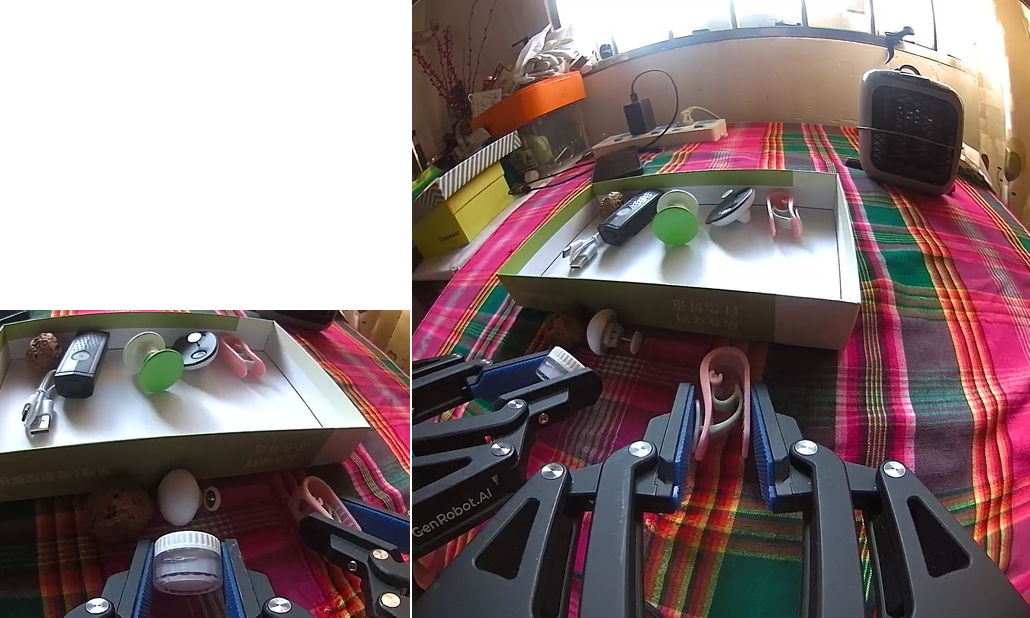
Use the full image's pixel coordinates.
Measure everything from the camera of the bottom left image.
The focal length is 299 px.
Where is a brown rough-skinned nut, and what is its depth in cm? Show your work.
Pixel: (118, 507)
Edges: (92, 534), (143, 488)
Apparent size = sqrt((143 - 92)^2 + (534 - 488)^2) = 69 px
True size ≈ 3.0 cm
Depth = focal length * true size / apparent size = 299 * 3.0 / 69 = 13.0 cm
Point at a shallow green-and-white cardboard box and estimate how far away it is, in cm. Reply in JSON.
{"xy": [138, 462], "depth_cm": 13.3}
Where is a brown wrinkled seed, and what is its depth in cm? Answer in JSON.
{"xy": [42, 351], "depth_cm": 18.1}
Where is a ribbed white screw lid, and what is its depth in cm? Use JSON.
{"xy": [187, 541], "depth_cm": 10.7}
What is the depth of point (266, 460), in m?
0.16
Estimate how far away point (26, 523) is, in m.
0.13
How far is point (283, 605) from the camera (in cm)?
7.8
